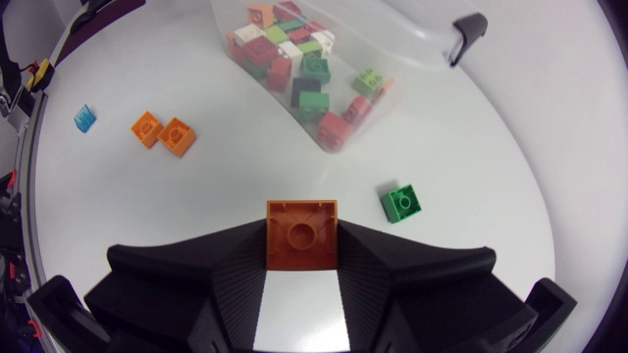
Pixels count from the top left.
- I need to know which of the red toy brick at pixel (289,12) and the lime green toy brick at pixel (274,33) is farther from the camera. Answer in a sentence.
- Between the red toy brick at pixel (289,12) and the lime green toy brick at pixel (274,33), the more distant from the lens is the lime green toy brick.
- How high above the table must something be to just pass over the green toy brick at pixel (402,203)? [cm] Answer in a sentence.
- The top of the green toy brick at pixel (402,203) is 2.2 centimetres above the table.
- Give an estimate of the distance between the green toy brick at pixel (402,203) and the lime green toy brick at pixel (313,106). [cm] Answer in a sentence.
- The segment joining the green toy brick at pixel (402,203) and the lime green toy brick at pixel (313,106) has a length of 13.6 centimetres.
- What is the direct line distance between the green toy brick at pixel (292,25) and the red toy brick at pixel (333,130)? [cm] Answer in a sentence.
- Measured in 3D, the distance from the green toy brick at pixel (292,25) to the red toy brick at pixel (333,130) is 10.3 centimetres.
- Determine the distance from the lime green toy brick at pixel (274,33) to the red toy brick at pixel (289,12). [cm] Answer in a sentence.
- distance from the lime green toy brick at pixel (274,33) to the red toy brick at pixel (289,12) is roughly 4.0 centimetres
